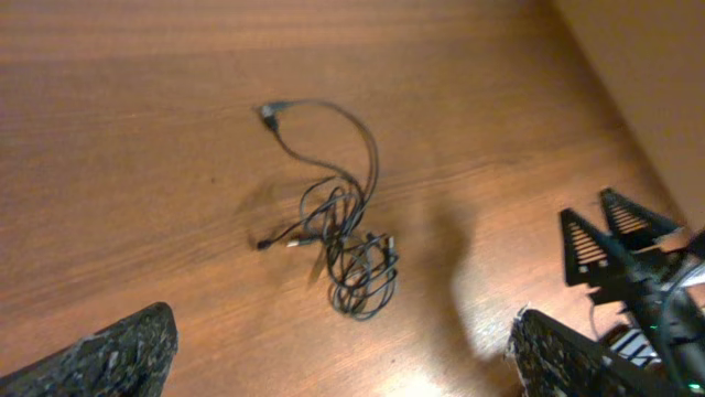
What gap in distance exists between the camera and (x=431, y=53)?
2.149 feet

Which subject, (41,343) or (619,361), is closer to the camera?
(619,361)

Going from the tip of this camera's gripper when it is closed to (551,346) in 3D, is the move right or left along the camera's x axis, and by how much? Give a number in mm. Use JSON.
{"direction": "right", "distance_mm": 46}

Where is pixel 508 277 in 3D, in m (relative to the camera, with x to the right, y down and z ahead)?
(0.236, 0.119, 0.543)

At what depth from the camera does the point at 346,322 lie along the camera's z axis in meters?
0.427

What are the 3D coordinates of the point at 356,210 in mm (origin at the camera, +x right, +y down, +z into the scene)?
(4, 15, 481)

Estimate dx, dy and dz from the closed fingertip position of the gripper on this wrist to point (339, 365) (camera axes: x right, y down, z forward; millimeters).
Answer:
(-15, 156, 312)

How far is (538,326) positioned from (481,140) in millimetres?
581

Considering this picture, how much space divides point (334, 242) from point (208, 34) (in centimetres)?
33.4

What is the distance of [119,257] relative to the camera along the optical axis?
1.189 feet

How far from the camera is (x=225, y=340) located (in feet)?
1.224

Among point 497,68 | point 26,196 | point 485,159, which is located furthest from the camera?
point 497,68

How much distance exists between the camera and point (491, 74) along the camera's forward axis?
702 millimetres

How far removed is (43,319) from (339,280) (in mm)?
292

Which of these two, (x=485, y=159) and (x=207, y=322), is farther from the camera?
(x=485, y=159)

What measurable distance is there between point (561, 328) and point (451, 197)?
0.485 metres

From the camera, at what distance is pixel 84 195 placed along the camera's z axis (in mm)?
369

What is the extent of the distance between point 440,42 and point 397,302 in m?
0.493

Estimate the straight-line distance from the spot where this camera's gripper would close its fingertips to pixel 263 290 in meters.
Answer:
0.332

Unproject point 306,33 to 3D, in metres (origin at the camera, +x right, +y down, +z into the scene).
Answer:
(-0.073, -0.260, 0.559)

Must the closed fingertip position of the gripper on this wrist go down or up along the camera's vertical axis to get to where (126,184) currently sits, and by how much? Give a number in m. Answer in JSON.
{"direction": "up", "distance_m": 0.050}

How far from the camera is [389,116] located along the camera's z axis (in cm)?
56.4

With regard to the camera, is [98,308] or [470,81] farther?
[470,81]

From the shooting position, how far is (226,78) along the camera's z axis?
0.479 metres

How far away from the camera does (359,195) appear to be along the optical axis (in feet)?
1.617

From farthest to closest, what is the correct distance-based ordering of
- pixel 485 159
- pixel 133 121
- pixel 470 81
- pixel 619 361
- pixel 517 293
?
pixel 470 81 → pixel 485 159 → pixel 517 293 → pixel 133 121 → pixel 619 361

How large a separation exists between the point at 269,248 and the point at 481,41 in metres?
0.609
